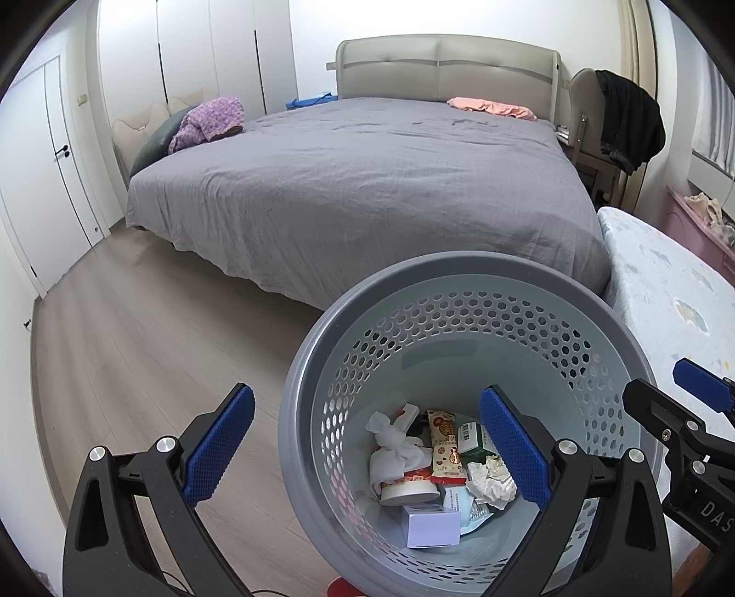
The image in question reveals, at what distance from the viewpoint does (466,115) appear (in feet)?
3.483

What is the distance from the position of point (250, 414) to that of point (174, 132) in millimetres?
1645

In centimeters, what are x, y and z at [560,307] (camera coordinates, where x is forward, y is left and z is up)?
(20.8, -17.0, 0.0)

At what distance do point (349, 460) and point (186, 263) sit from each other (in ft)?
4.230

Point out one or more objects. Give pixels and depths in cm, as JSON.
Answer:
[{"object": "white knotted tissue", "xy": [390, 453], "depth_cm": 29.0}, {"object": "white box", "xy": [429, 526], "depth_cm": 17.4}, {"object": "snack wrapper", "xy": [444, 443], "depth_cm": 31.7}, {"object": "wooden floor", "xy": [137, 349], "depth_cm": 77.5}]

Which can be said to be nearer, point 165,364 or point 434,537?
point 434,537

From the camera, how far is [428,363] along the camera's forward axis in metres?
0.303

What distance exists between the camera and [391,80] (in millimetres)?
1748

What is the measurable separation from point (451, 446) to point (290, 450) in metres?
0.253

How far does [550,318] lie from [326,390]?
0.673ft

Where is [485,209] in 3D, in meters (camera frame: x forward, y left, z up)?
(0.297, -0.137, 0.115)

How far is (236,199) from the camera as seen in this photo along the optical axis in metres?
0.496

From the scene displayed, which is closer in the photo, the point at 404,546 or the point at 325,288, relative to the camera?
the point at 404,546

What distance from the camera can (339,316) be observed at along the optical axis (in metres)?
0.191

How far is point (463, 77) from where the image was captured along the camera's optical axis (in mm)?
1478

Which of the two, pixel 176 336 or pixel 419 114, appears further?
pixel 419 114

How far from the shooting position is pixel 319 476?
135mm

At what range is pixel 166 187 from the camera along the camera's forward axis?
2.240 ft
